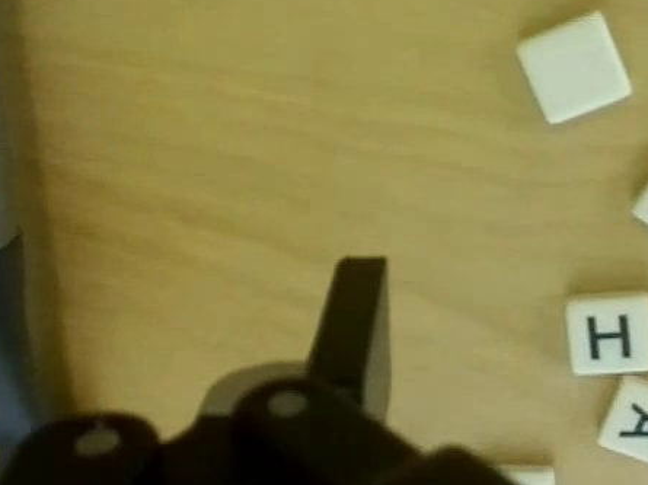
What's the blank tile seen at 567,56's width, in cm? Number only. 1.9
